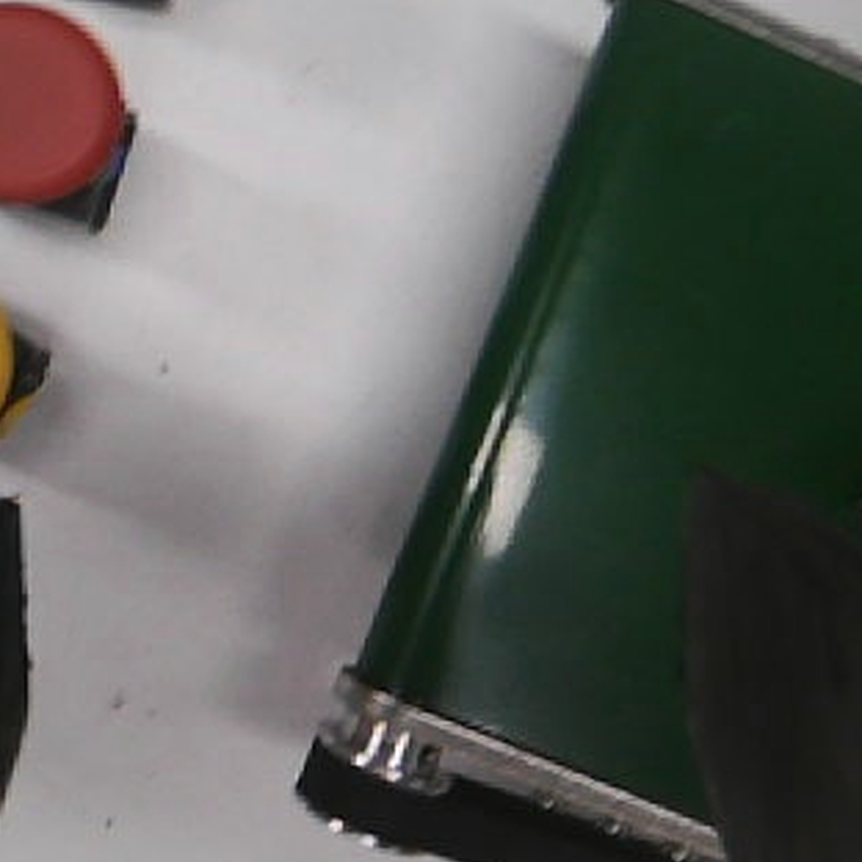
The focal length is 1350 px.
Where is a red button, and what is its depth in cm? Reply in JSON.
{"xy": [15, 100], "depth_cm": 24.7}
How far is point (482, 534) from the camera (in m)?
0.259
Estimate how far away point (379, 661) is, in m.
0.259
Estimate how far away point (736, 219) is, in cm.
27.1
